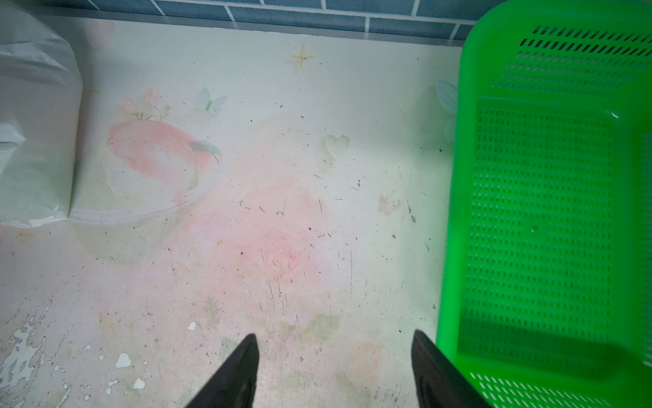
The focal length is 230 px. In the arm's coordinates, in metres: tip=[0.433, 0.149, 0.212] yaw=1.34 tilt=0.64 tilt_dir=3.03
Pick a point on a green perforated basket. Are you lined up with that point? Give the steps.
Green perforated basket: at (544, 332)
Going straight down, the gripper lands at: (342, 283)
Error right in the picture ≈ 0.230 m
Error up in the picture ≈ -0.048 m
Picture right, in the arm's axes = (cos(yaw), sin(yaw)) = (cos(1.34), sin(1.34)) = (0.229, 0.973)
Picture up, in the arm's axes = (-sin(yaw), cos(yaw)) = (-0.973, 0.229)
Move = error right × picture right + error up × picture up = 0.230 × (0.229, 0.973) + (-0.048) × (-0.973, 0.229) = (0.099, 0.213) m
New position = tip + move = (0.433, 0.149) + (0.099, 0.213) = (0.532, 0.362) m
Length of the move = √(0.099² + 0.213²) = 0.235 m
Lined up (within 0.02 m)? 0.235 ≥ 0.02, so no
